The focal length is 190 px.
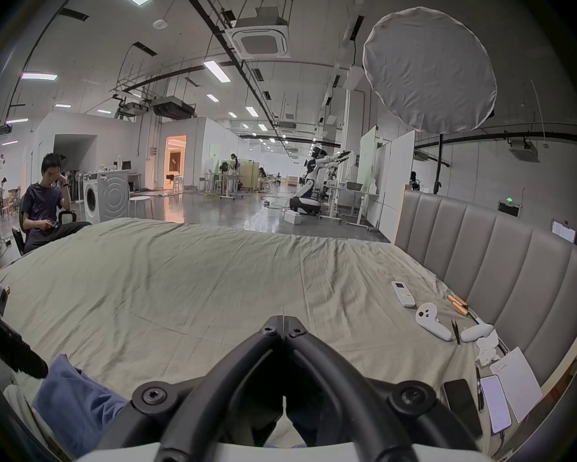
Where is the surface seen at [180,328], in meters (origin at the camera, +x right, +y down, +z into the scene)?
(-0.230, 0.205, 0.322)

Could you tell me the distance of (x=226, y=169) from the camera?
587.8 cm

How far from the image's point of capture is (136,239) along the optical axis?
711 mm

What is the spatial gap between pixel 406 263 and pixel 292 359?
90.5 cm

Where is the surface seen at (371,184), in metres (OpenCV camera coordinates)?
(1.690, -0.953, 3.521)

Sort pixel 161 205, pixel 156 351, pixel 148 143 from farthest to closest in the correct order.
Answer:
pixel 148 143 → pixel 161 205 → pixel 156 351

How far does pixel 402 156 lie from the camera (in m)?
2.45

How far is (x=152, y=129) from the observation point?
17.769ft

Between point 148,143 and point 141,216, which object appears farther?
point 148,143

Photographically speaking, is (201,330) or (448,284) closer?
(201,330)

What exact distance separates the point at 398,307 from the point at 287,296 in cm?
33.7

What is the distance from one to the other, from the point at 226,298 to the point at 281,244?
46.2 cm

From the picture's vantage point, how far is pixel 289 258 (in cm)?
74.5

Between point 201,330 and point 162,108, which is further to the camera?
point 162,108

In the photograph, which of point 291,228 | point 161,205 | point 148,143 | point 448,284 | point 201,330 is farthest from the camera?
point 148,143

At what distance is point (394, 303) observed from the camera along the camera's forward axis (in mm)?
490

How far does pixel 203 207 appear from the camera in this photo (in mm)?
4084

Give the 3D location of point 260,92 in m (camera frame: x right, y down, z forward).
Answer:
(-1.046, -5.341, 5.938)

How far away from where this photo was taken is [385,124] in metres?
5.53

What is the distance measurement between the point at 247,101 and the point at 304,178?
4.81 m

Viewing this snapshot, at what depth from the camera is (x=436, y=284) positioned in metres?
0.58

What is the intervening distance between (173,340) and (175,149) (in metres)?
8.21

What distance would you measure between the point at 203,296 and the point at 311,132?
25.540 feet
